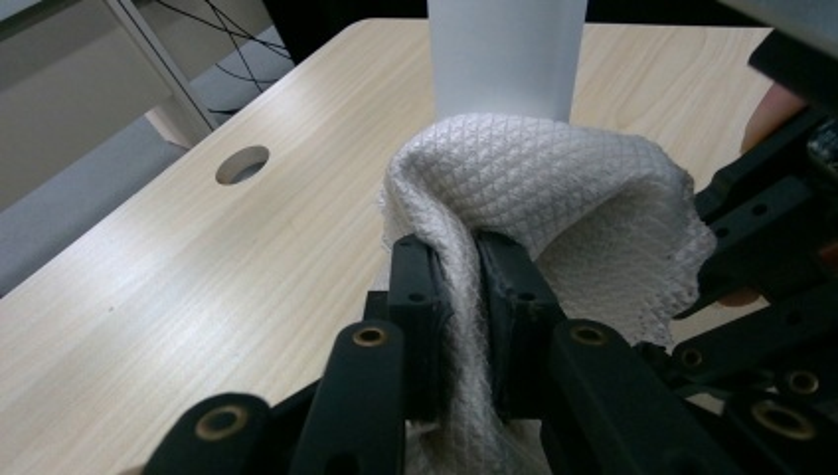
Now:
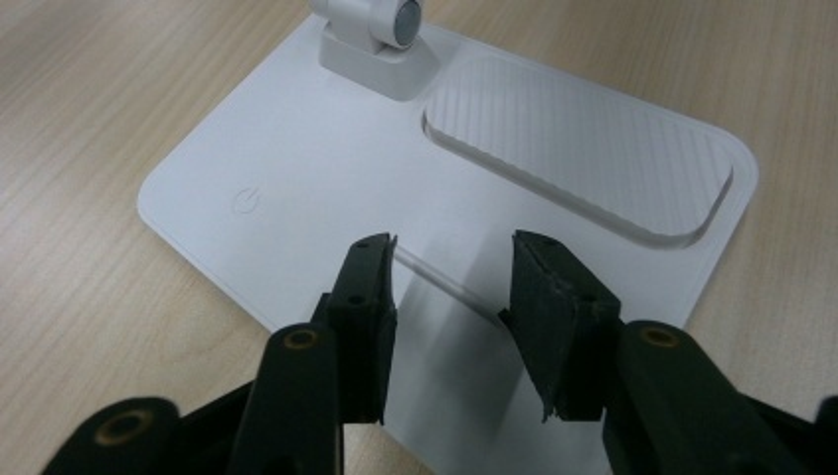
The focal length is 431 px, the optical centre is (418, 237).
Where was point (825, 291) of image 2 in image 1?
out of view
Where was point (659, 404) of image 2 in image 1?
on the gripper
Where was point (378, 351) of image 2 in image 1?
on the gripper
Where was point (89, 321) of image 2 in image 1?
out of view
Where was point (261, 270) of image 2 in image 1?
out of view
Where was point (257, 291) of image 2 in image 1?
out of view
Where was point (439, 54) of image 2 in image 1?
hidden
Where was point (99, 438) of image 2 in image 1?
on the gripper
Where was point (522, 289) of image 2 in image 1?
on the gripper
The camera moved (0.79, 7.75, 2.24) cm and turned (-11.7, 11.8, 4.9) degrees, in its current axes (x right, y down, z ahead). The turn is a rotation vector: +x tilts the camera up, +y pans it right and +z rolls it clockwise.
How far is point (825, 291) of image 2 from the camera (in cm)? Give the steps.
Same point in image 1: out of view, so can't triangulate
Depth: about 11.7 cm
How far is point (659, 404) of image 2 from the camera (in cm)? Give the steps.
Same point in image 1: it moves with the camera, so can't triangulate
Depth: about 5.2 cm
